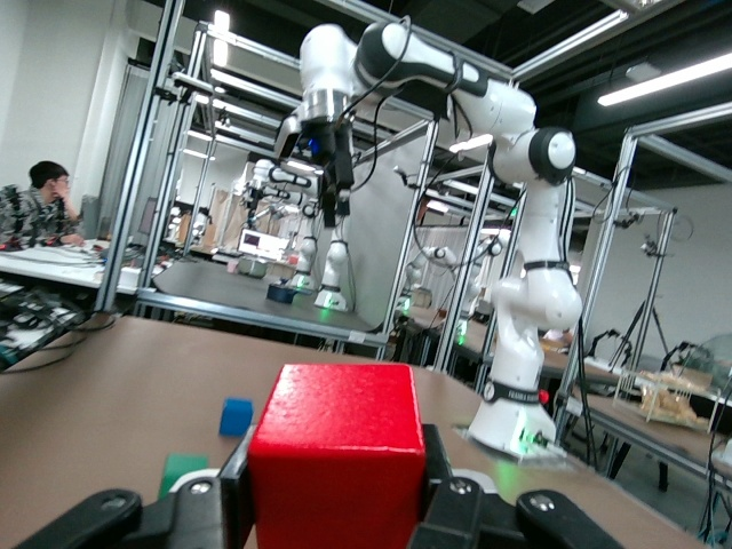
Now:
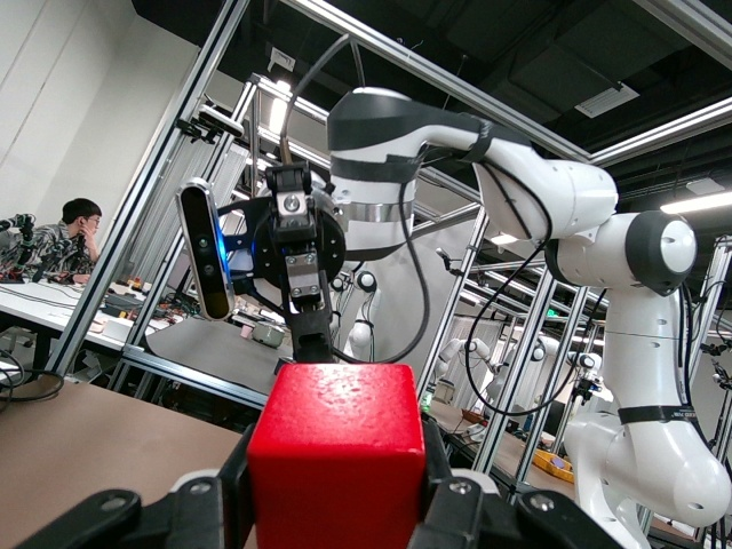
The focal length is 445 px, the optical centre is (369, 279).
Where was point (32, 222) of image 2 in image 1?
[17, 192]
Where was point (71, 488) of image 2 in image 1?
[160, 373]
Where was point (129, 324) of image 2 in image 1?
[137, 271]
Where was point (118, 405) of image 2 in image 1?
[160, 327]
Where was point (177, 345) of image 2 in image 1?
[179, 284]
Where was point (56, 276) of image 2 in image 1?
[46, 240]
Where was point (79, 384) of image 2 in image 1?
[124, 318]
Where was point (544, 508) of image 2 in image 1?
on the gripper
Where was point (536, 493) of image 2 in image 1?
on the gripper
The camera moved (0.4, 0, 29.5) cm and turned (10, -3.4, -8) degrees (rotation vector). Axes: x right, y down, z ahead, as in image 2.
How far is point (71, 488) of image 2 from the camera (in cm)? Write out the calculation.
Match in image 1: (160, 373)
Lens distortion: small
Corrected for the turn = (160, 373) rotated by (-10, 3.4, 8) degrees = (166, 424)
Shift in x = 166 - 71 = 95 px
Pixels from centre = 166 - 369 = -203 px
Depth = (focal length × move right - pixels from centre × move ahead) / shift = (445 × 0.4 - (-203) × 29.5) / 95 = (178 - (-5988.5)) / 95 = 6166.5 / 95 = 64.9 cm
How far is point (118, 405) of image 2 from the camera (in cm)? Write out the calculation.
Match in image 1: (160, 327)
Lens distortion: small
Corrected for the turn = (160, 327) rotated by (-10, 3.4, 8) degrees = (176, 377)
Shift in x = 176 - 118 = 58 px
Pixels from centre = 176 - 369 = -193 px
Depth = (focal length × move right - pixels from centre × move ahead) / shift = (445 × 0.4 - (-193) × 29.5) / 58 = (178 - (-5693.5)) / 58 = 5871.5 / 58 = 101.2 cm
